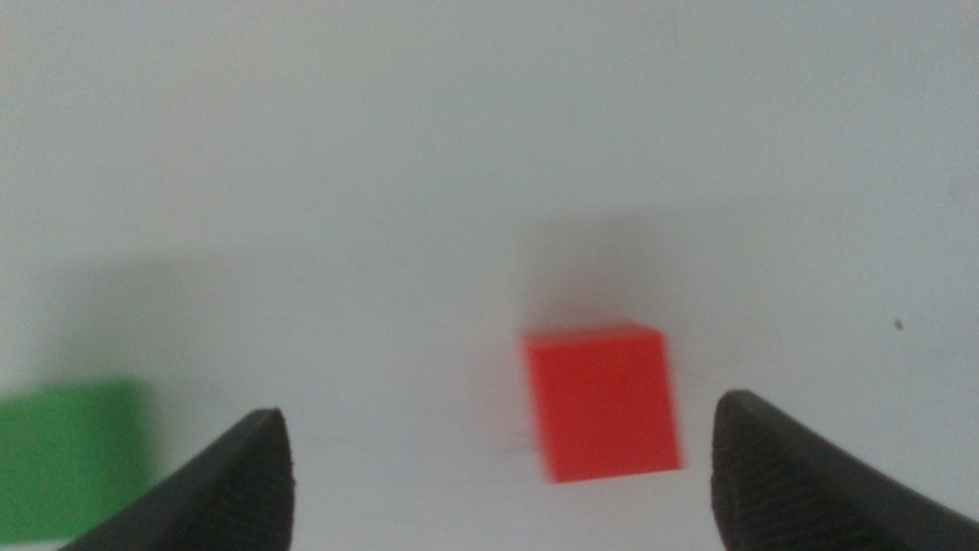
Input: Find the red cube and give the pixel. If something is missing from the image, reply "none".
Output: x=601, y=401
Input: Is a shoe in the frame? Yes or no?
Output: no
